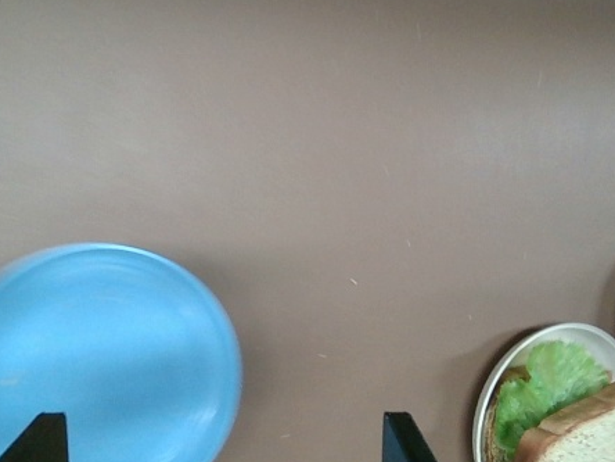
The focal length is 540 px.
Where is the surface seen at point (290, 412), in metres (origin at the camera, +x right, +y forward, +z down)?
(-0.015, 0.444, 0.149)

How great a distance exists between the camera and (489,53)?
1.655ft

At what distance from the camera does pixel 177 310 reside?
39.2 cm

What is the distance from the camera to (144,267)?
1.232 ft

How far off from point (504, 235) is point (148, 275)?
0.332 metres

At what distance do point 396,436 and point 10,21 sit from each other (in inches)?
14.37

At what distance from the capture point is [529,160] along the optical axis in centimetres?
52.9

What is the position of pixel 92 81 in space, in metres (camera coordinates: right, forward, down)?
(-0.155, 0.370, -0.107)

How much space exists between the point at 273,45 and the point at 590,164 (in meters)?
0.348

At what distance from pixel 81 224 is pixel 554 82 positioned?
45.4 centimetres

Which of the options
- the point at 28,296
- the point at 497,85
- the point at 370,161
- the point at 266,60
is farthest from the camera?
the point at 497,85

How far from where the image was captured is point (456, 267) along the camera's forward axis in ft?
1.645

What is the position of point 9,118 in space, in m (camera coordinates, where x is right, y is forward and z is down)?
(-0.205, 0.350, -0.077)

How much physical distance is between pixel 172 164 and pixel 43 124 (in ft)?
0.309

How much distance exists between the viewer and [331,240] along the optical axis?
451 mm

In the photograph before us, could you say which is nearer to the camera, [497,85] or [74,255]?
[74,255]

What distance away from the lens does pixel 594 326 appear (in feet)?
1.857

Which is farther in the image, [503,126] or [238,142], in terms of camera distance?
[503,126]

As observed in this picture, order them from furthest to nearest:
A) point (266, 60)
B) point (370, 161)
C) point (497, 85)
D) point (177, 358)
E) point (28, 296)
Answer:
point (497, 85), point (370, 161), point (266, 60), point (177, 358), point (28, 296)

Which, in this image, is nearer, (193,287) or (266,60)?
(193,287)

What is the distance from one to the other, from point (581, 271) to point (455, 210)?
16.3 cm

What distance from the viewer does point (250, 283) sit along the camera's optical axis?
1.394ft

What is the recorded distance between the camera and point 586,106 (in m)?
0.554
